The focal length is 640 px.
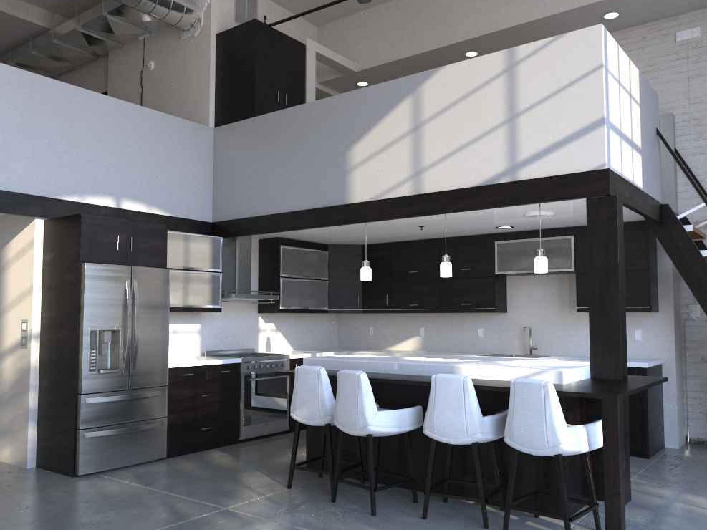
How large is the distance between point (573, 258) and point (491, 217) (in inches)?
47.3

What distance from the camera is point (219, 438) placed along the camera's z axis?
20.9 ft

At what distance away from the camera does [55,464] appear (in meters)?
5.36

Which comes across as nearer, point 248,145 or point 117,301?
point 117,301

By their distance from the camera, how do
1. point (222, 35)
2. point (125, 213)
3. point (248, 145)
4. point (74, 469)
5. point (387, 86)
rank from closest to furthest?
point (74, 469) → point (387, 86) → point (125, 213) → point (248, 145) → point (222, 35)

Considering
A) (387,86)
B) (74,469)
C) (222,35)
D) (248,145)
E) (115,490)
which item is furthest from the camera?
(222,35)

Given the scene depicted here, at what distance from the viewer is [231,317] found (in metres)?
7.45

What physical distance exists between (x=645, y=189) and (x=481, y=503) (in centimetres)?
329

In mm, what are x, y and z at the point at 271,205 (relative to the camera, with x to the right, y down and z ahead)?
(-870, -631, 6724)

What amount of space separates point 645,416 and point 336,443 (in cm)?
294

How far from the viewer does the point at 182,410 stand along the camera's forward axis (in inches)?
237

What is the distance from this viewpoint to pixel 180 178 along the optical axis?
6.95 m

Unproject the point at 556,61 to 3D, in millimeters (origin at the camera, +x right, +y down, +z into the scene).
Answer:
(1572, -1574, 4949)

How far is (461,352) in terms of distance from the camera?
7695 mm

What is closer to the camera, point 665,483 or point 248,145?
point 665,483

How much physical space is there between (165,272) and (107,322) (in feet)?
2.47

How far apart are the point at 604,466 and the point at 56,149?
5222 mm

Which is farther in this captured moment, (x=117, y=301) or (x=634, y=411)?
(x=634, y=411)

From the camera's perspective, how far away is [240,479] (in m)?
5.12

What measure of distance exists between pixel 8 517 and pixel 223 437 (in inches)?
96.6

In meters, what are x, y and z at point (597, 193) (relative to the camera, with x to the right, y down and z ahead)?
(1.79, -0.52, 4.66)

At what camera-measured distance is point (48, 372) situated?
5526 mm

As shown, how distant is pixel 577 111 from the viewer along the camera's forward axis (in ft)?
15.8
